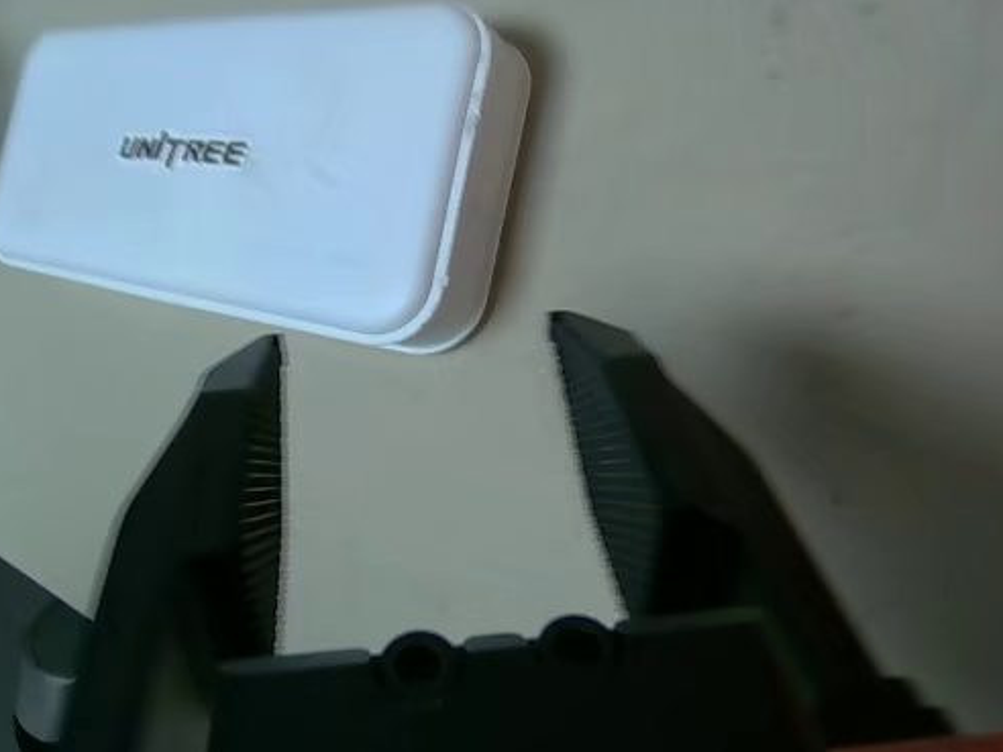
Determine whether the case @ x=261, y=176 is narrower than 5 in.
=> yes
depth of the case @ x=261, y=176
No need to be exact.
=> 25 cm
